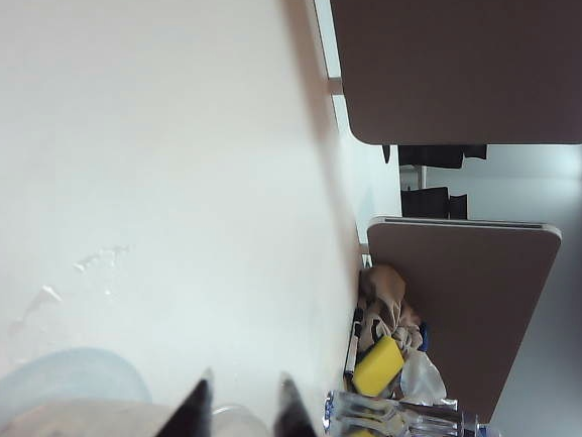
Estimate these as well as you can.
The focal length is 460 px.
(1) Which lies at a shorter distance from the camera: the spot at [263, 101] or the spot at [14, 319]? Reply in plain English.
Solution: Closer: the spot at [14, 319]
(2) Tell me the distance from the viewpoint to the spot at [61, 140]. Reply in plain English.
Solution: About 7.2 inches.
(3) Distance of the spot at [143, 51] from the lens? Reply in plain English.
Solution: Looks like 9.1 inches.
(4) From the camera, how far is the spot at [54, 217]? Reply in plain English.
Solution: Maybe 7.1 inches.
